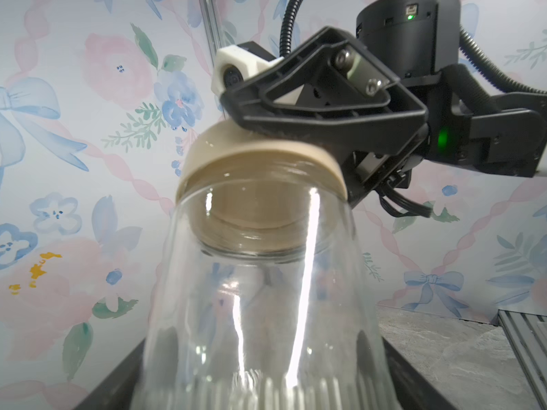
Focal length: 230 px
Estimate how far the surface at column 34, row 253 lies from the surface at column 5, row 138 in the physical scene.
a. 10.6 cm
b. 17.0 cm
c. 27.3 cm
Answer:
b. 17.0 cm
How far from the surface at column 511, row 68 is the surface at column 111, row 36?
a. 140.7 cm
b. 245.3 cm
c. 80.7 cm
d. 46.3 cm
Answer:
c. 80.7 cm
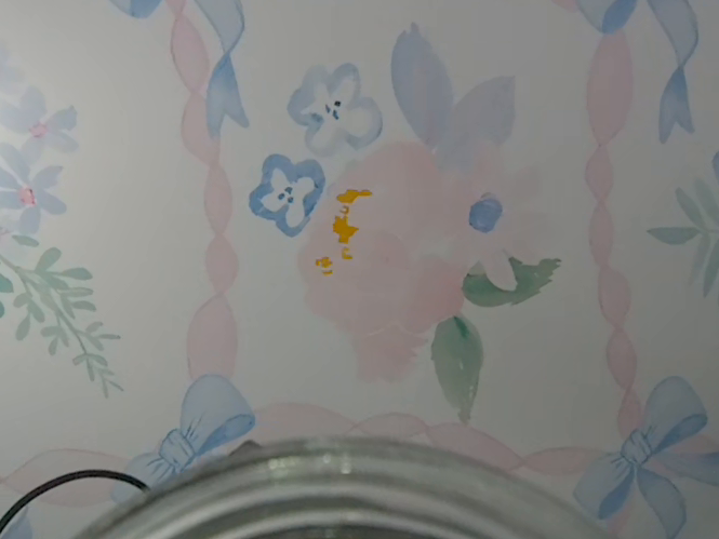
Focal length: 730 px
Estimate how far the surface at column 670, row 300 lies from the surface at column 661, row 299 in the physical scene.
Answer:
0.9 cm
How far from the surface at column 633, row 449 is the surface at column 220, row 265?
a. 183.7 cm
b. 18.8 cm
c. 85.9 cm
d. 40.2 cm
Answer:
d. 40.2 cm
